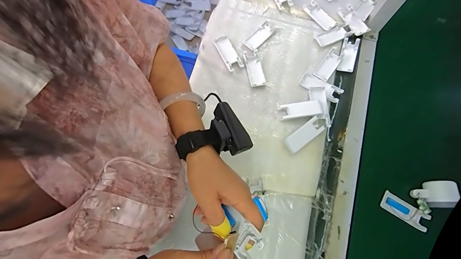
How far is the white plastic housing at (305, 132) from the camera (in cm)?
57.1
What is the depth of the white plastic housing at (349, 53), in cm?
64.5
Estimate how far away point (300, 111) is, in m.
0.583
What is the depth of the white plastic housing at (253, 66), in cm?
62.7
